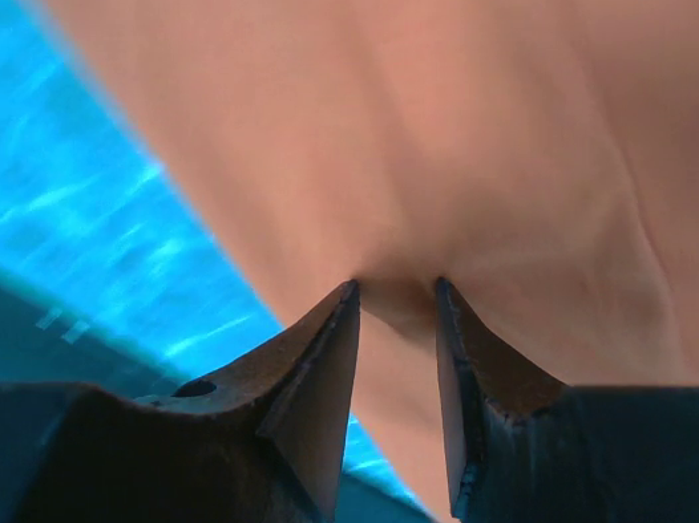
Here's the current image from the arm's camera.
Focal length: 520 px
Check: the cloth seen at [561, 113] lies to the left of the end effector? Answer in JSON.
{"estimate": false}
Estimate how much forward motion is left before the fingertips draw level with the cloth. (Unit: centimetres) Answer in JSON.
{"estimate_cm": 1.2}
